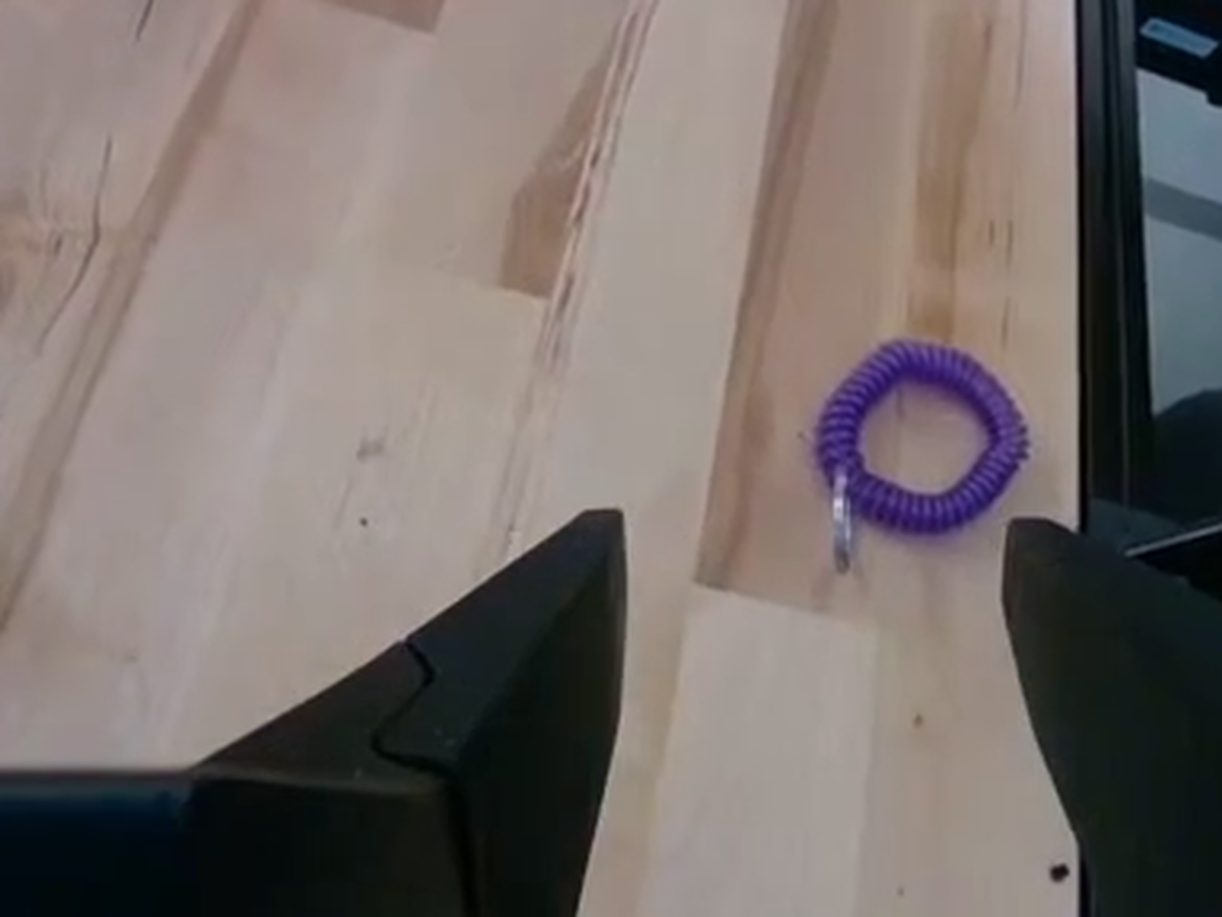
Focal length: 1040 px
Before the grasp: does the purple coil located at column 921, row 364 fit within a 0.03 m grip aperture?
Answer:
no
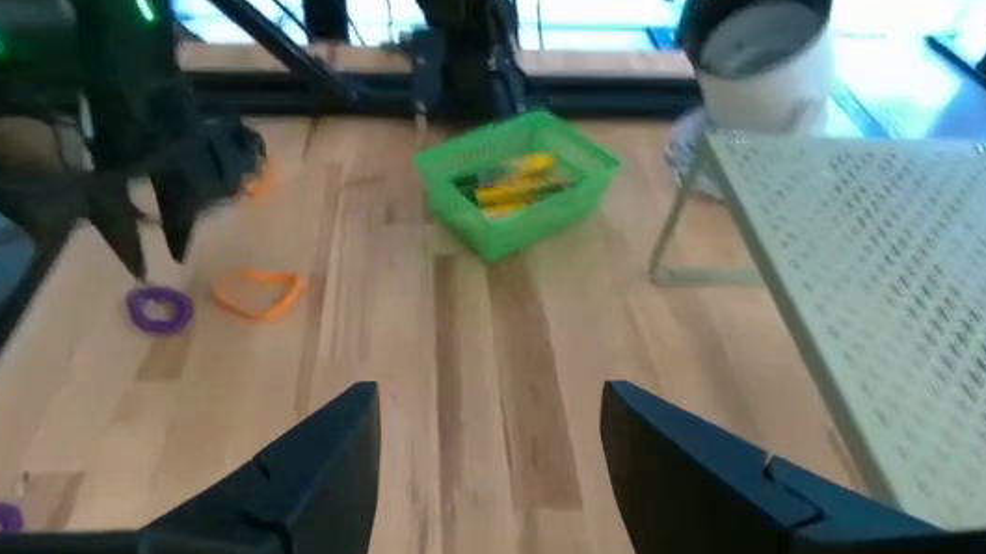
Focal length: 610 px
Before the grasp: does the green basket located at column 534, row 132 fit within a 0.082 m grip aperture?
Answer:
no
